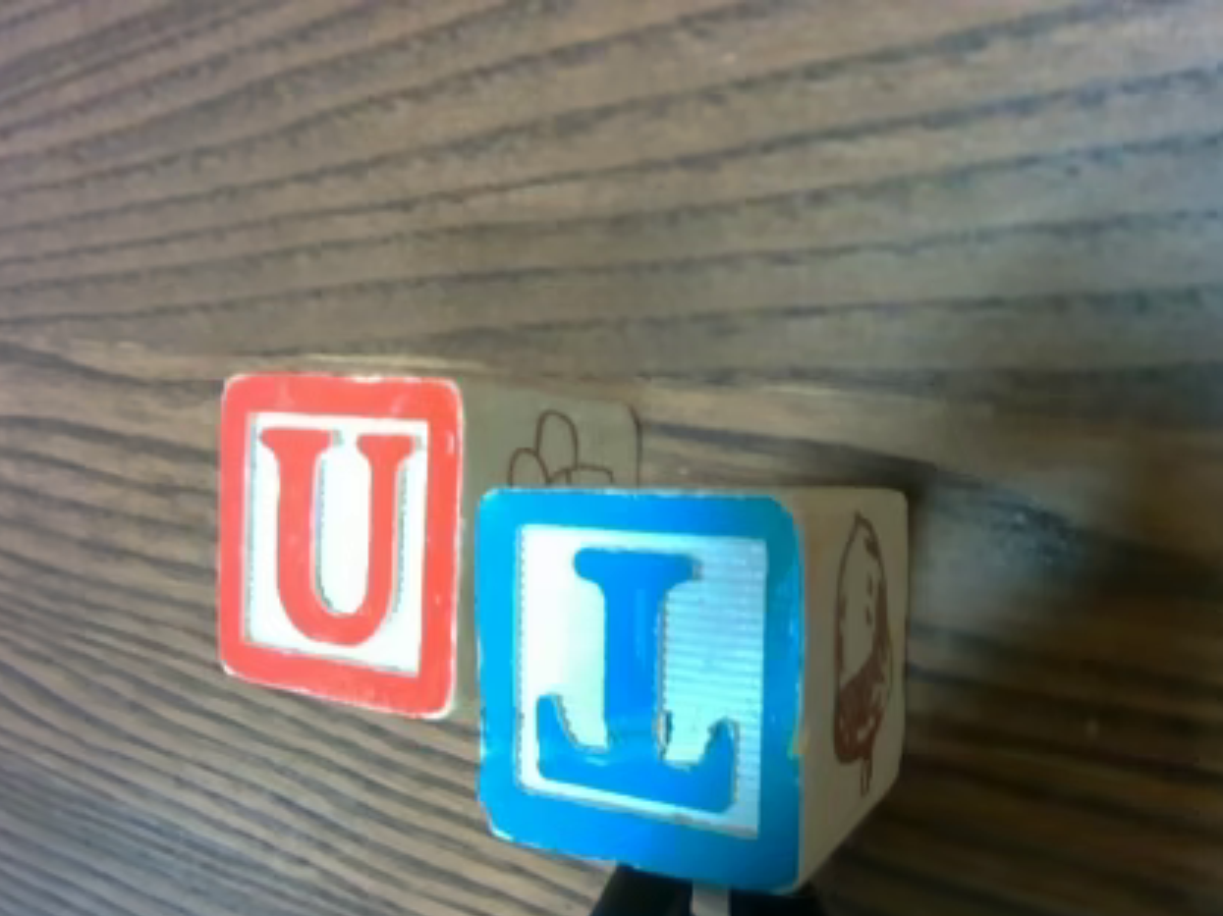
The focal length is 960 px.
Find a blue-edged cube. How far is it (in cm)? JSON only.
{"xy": [691, 614], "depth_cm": 7.3}
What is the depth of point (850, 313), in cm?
9.9
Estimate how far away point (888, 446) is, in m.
0.098
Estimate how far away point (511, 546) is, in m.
0.080
